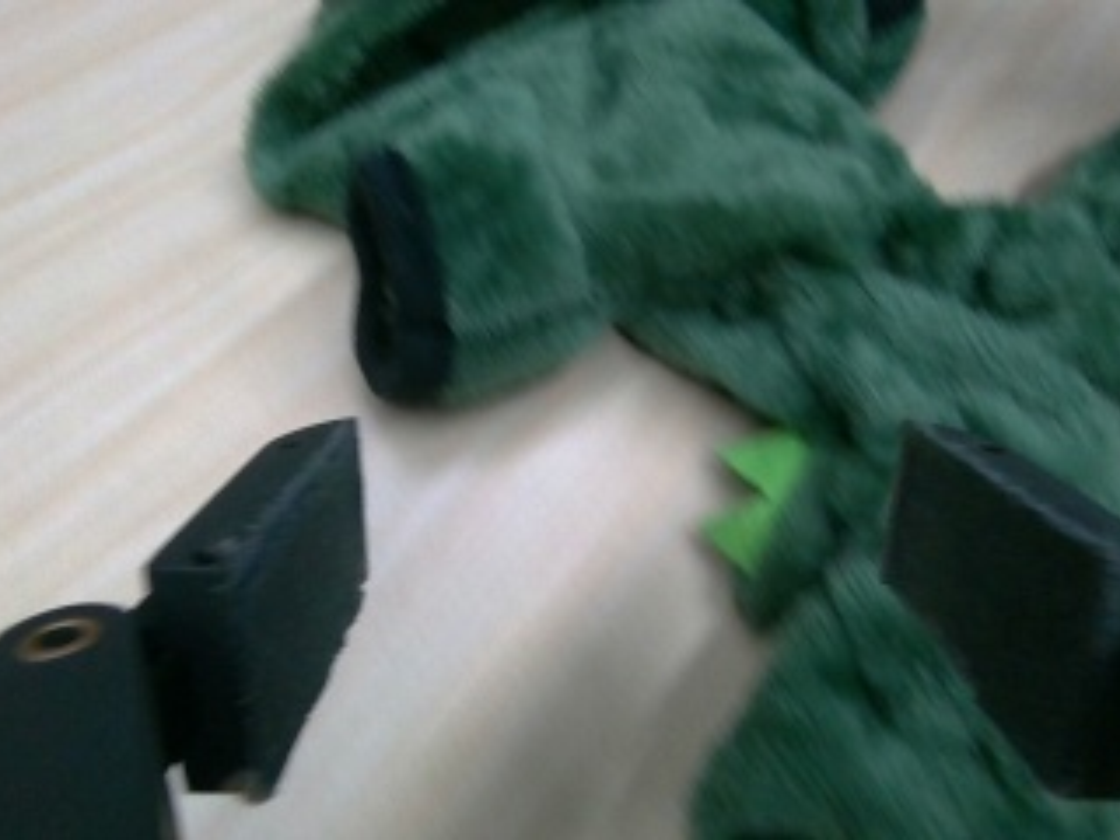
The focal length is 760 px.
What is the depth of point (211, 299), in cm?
18.4
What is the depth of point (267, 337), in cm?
18.0
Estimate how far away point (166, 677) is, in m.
0.066
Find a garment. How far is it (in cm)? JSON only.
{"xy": [799, 225], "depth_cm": 16.1}
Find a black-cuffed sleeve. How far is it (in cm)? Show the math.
Location: (404, 278)
Edges: (421, 141), (497, 385)
Span in pixels = √((497 - 421)² + (385 - 141)²) = 256 px
Physical span ≈ 5.1 cm
Depth = focal length × physical span / span in pixels = 760 × 5.1 / 256 = 15.1 cm
